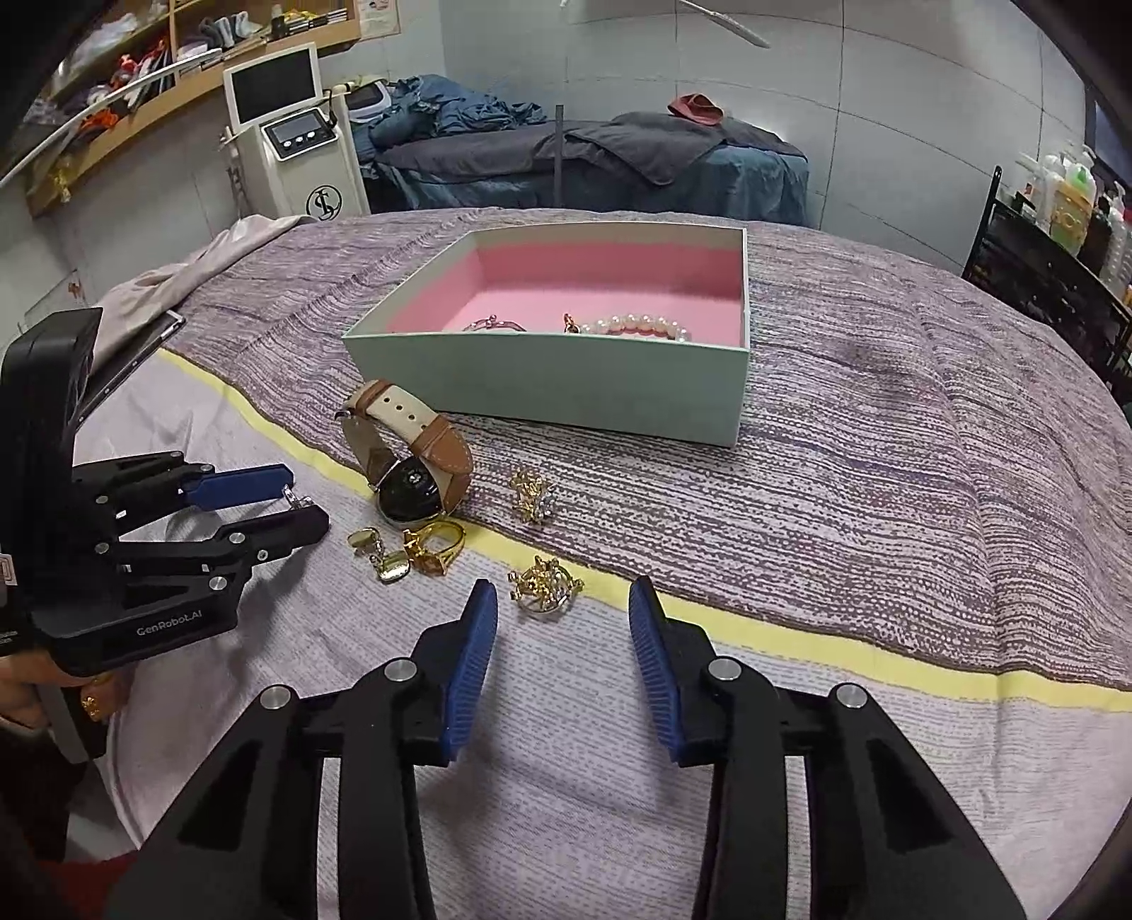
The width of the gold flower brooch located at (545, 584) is 2.0 cm.
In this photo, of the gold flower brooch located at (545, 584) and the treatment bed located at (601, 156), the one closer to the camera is the gold flower brooch.
